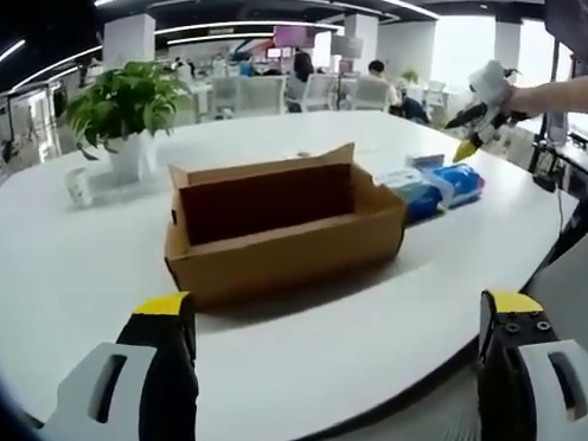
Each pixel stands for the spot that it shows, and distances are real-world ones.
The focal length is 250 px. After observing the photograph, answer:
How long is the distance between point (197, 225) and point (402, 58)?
676.1 centimetres

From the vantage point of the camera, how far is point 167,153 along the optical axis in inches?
29.10

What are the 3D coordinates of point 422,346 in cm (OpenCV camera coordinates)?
(13.1, 14.3, 22.3)

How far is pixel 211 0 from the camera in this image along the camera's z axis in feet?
12.104

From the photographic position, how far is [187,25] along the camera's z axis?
15.352 ft

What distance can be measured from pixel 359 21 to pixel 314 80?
4.280m

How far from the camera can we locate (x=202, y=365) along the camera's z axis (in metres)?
0.221

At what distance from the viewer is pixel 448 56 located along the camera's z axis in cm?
387.7

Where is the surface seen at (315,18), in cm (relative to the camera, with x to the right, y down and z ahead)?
(38.7, -563.1, 540.0)

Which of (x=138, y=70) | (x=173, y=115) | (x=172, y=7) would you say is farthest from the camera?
(x=172, y=7)

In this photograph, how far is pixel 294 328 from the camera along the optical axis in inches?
10.31

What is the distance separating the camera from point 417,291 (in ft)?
0.943

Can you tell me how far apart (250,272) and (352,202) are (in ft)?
0.793

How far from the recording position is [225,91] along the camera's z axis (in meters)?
2.201

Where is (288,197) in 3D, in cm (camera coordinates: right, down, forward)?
(-0.9, -3.7, 40.3)

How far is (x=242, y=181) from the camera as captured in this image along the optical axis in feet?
1.213

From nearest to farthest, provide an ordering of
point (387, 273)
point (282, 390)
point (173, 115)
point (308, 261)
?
point (282, 390), point (308, 261), point (387, 273), point (173, 115)

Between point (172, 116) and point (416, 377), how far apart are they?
0.714 meters

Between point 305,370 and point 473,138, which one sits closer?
point 305,370

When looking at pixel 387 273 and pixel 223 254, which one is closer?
pixel 223 254

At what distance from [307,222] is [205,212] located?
169 millimetres

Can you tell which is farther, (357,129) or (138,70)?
(357,129)

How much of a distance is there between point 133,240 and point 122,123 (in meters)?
0.282
